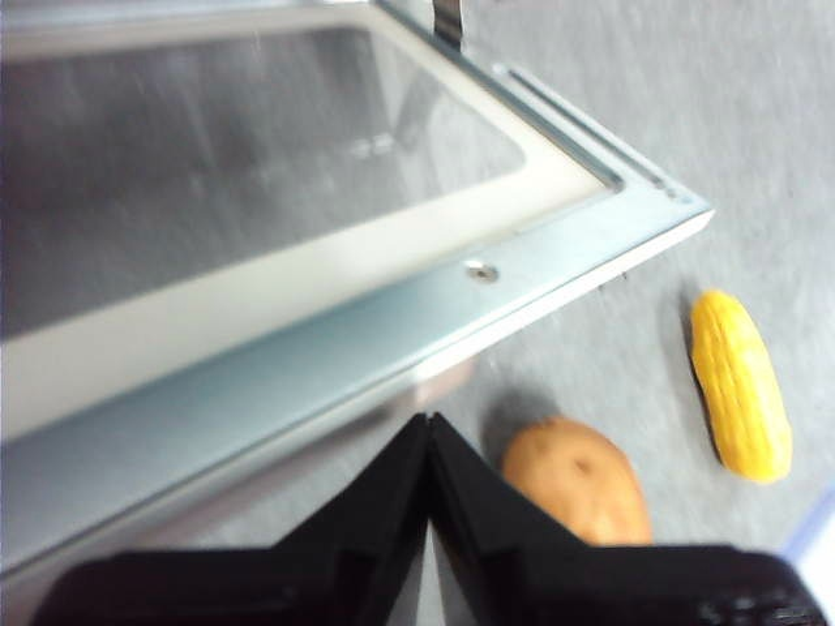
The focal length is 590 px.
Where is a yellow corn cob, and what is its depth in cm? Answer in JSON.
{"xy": [752, 431], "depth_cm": 38.7}
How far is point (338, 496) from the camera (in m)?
0.09
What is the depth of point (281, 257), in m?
0.13
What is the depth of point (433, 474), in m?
0.11
